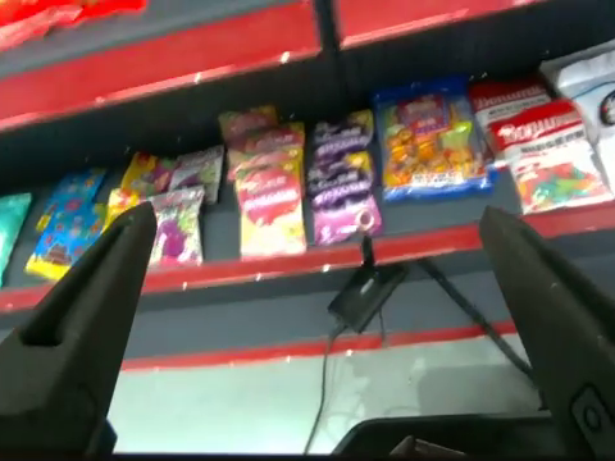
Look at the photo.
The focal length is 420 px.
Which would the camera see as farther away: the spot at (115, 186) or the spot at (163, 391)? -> The spot at (163, 391).
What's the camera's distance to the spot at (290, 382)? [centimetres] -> 104.5 centimeters.
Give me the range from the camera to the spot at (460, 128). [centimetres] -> 68.8 centimeters.
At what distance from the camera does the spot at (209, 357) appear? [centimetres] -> 104.3 centimeters.
